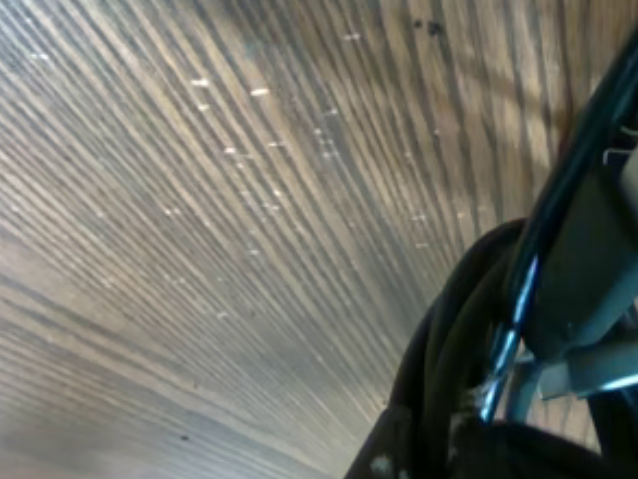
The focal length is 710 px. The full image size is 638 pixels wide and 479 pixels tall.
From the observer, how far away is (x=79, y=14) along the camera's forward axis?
0.123 metres

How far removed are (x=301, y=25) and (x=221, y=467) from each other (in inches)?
11.11

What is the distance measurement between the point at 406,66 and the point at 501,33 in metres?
0.018

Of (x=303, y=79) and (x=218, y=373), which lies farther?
(x=218, y=373)

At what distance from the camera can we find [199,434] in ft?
1.029

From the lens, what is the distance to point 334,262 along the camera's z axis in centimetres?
18.8

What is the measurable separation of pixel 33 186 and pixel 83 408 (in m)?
0.146

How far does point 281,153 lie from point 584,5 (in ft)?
0.225

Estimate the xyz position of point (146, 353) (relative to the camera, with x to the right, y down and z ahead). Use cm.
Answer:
(-5.4, 3.6, 24.3)

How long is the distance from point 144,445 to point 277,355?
118 millimetres

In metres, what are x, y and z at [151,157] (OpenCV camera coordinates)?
(-0.034, -0.017, 0.156)

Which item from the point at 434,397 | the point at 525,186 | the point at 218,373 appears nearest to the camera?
the point at 434,397

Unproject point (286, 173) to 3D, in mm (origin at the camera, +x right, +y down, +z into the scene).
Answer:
(-6, -15, 157)

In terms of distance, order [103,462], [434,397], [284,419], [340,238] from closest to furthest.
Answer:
[434,397], [340,238], [284,419], [103,462]

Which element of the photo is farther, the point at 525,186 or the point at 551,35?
the point at 525,186

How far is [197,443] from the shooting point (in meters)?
0.326

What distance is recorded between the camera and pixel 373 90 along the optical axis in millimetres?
133

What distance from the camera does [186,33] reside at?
125mm

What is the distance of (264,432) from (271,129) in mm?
195

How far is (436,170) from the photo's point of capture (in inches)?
6.00

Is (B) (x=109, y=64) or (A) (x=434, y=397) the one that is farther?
(B) (x=109, y=64)

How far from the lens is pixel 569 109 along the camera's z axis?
133mm

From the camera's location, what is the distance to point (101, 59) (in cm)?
13.2
